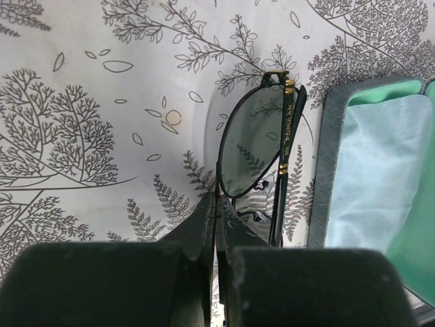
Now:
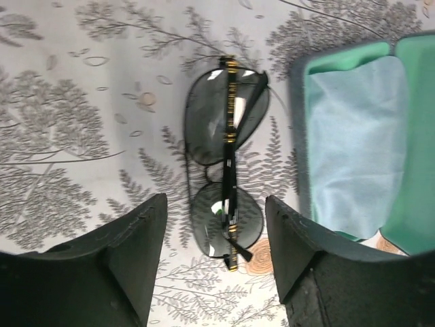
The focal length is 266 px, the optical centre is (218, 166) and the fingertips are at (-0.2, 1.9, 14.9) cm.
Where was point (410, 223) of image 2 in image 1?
[409, 256]
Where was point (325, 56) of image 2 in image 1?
[367, 89]
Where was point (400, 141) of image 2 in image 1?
[414, 178]
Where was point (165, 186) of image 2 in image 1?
[178, 217]
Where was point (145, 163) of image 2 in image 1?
[159, 191]
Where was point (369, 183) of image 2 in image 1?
[378, 217]
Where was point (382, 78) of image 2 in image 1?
[409, 116]
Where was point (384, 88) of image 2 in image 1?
[409, 126]
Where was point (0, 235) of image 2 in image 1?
out of view
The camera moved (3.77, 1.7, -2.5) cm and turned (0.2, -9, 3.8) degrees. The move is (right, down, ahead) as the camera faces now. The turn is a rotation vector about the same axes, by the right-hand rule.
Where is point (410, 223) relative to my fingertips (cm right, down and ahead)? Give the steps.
Match in image 1: (409, 256)
Lens distortion: small
With the camera's turn undone = (409, 256) rotated by (-0.2, 9, -3.8) degrees = (488, 254)
Disparity in x = 488 - 410 = 78 px
Pixels from centre = 488 - 218 = 270 px
Depth = (focal length * move right - pixels from centre * move ahead) / disparity = (266 * 3.77 - 270 * (-2.5)) / 78 = (1002.82 - (-675)) / 78 = 1677.82 / 78 = 21.5 cm
Right of the camera: about 15.8 cm
Down from the camera: about 4.7 cm
Offset = (right, down, depth) - fingertips = (15.8, 4.7, 21.5) - (-0.2, 1.9, 14.9) = (16.0, 2.8, 6.6) cm
Between the fingers? no
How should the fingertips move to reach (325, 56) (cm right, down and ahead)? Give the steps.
Match in image 1: (367, 89)
Lens distortion: small
With the camera's turn undone = (367, 89) rotated by (-0.2, 9, -3.8) degrees = (421, 69)
Disparity in x = 421 - 325 = 96 px
Pixels from centre = 421 - 218 = 203 px
Depth = (focal length * move right - pixels from centre * move ahead) / disparity = (266 * 3.77 - 203 * (-2.5)) / 96 = (1002.82 - (-507.5)) / 96 = 1510.32 / 96 = 15.7 cm
Right of the camera = (x - centre x) * depth / focal length = (325 - 218) * 15.7 / 266 = 6.3 cm
Down from the camera = (y - centre y) * depth / focal length = (56 - 166) * 15.7 / 266 = -6.5 cm
Offset = (right, down, depth) - fingertips = (6.3, -6.5, 15.7) - (-0.2, 1.9, 14.9) = (6.5, -8.4, 0.8) cm
Between the fingers? no
